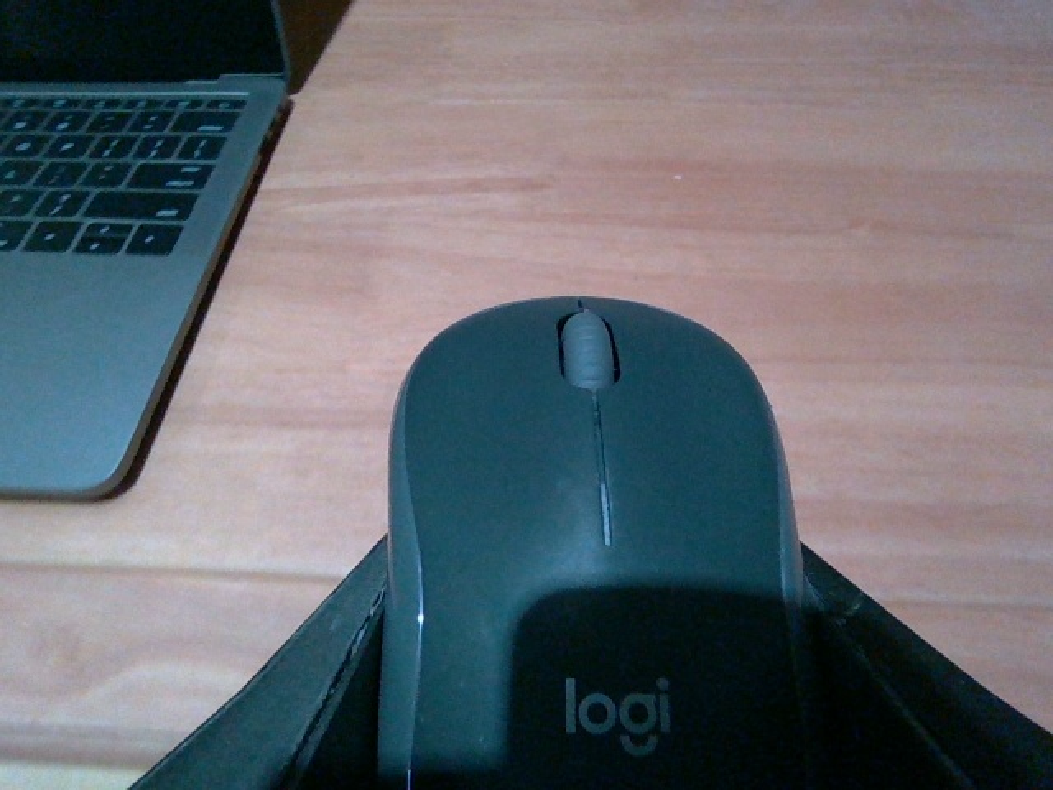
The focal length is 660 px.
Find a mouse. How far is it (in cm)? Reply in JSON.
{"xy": [594, 616], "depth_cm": 7.2}
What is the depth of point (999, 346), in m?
0.227
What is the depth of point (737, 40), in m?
0.345
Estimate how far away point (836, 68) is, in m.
0.330
